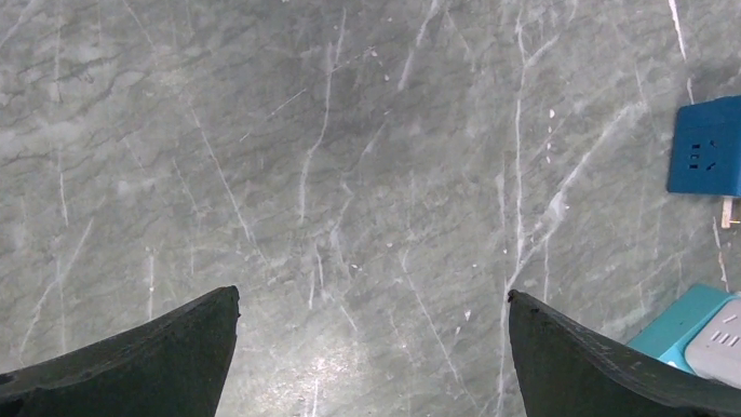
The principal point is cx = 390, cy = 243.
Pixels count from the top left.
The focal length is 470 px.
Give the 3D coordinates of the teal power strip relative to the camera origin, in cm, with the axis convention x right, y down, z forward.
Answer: 18.4, 6.6, 31.3
